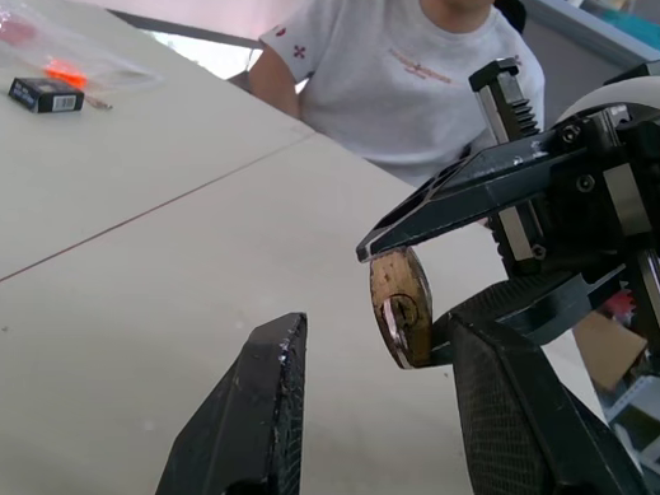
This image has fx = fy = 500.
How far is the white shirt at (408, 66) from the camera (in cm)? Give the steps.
Physical size ≈ 36.9 cm
Edge pixels: (304, 121), (503, 17)
Apparent size = √((503 − 304)² + (121 − 17)²) = 225 px
Distance = focal length × physical size / apparent size = 500 × 36.9 / 225 = 82.0 cm
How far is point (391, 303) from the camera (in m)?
0.104
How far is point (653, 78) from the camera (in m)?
0.152
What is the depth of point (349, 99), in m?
0.824
